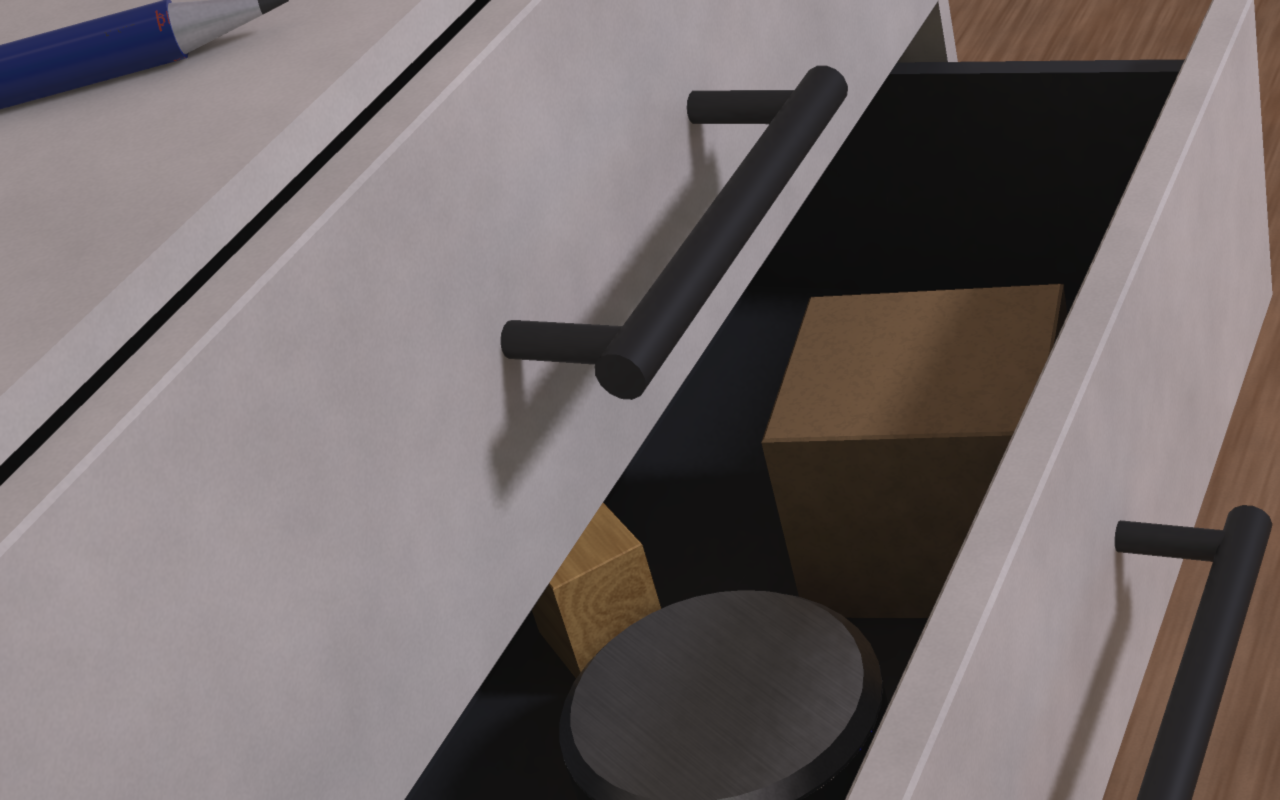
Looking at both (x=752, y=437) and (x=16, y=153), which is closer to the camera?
(x=16, y=153)

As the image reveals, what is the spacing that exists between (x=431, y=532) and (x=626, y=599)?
0.620 feet

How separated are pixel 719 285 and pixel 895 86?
7.70 inches

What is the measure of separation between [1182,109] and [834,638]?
0.583ft

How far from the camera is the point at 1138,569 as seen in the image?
521 millimetres

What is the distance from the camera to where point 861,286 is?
2.356ft

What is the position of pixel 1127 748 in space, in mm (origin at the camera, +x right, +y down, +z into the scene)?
(168, 120, 692)

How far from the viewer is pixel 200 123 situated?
0.37 metres

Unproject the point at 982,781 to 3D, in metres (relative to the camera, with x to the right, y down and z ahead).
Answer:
(0.071, 0.079, 0.412)

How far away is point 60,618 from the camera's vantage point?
0.30 meters

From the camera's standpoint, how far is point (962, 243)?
68.9cm

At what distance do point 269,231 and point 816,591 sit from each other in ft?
0.87

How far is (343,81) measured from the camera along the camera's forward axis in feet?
1.22

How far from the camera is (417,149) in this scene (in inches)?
14.70

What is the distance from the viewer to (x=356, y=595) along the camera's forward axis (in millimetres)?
366

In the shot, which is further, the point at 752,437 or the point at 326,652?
the point at 752,437

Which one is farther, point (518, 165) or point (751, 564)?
point (751, 564)
